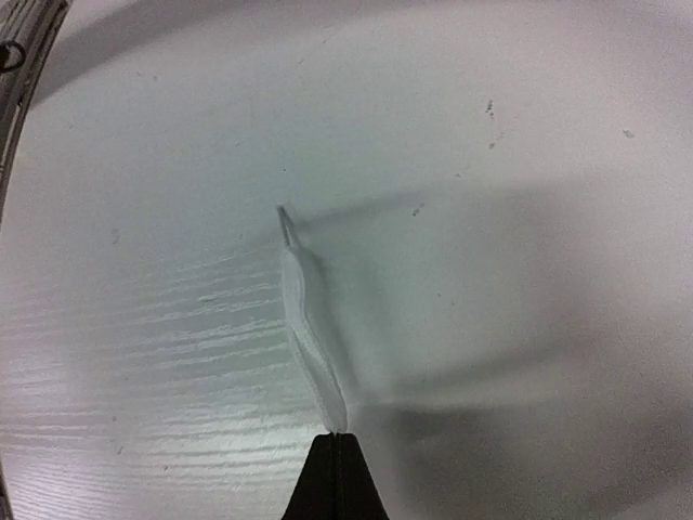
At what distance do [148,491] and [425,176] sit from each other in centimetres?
15.8

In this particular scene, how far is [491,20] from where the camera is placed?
14.0cm

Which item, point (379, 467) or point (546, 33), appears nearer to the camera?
point (379, 467)

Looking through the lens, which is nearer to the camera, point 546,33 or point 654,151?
point 654,151

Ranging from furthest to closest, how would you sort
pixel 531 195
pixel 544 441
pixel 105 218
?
pixel 105 218
pixel 531 195
pixel 544 441

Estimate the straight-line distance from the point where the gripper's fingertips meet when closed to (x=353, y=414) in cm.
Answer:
1.7

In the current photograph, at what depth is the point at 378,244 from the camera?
122 millimetres

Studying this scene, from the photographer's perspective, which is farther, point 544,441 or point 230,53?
point 230,53

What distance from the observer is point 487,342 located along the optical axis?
0.354 feet

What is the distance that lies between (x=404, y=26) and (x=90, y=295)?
18.6cm

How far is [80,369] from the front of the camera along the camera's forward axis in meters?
0.130

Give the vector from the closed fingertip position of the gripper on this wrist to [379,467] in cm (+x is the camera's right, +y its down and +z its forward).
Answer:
(1.3, 1.2, 1.0)

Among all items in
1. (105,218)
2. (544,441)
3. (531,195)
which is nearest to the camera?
(544,441)

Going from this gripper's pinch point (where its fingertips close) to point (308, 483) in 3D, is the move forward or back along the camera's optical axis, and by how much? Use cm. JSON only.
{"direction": "back", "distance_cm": 2.5}

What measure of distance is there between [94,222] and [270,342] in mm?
106

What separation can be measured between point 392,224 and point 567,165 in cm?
7.1

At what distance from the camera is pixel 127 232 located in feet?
0.468

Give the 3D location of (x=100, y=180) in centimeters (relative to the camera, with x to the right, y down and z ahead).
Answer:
(-11.7, -4.0, 15.4)

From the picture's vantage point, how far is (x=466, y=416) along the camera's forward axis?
4.06 inches

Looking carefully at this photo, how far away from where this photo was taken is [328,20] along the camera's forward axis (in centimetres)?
15.5

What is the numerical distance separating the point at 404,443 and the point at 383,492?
0.058 ft

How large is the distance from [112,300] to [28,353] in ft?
0.224

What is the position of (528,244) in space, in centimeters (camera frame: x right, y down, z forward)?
(6.3, -0.6, 11.3)

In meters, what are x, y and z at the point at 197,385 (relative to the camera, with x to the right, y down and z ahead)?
(-0.050, 0.044, 0.120)

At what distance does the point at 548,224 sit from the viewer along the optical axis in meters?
0.113

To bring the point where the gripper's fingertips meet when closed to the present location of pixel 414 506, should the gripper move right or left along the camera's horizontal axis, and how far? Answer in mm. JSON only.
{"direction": "right", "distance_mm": 24}

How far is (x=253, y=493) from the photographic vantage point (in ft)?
0.351
